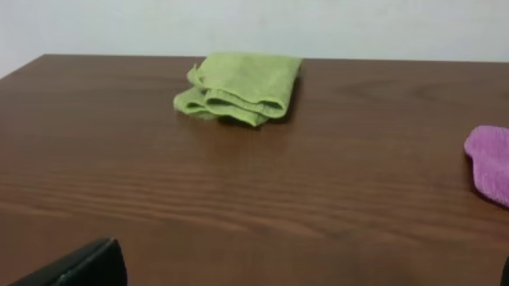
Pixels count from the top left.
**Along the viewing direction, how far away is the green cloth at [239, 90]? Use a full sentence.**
The green cloth appears at a camera distance of 18.3 in.

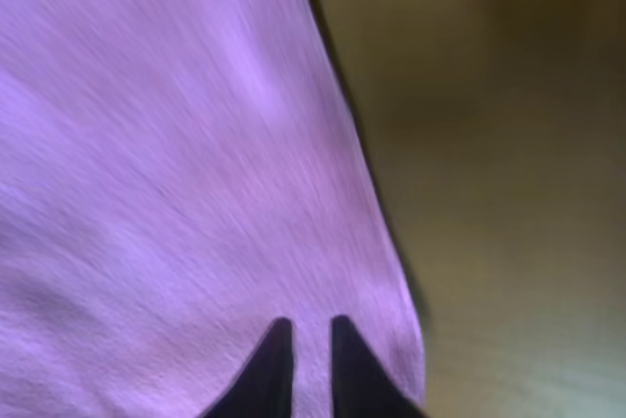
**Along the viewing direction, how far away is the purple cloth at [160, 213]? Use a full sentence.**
The purple cloth appears at a camera distance of 6.5 in.

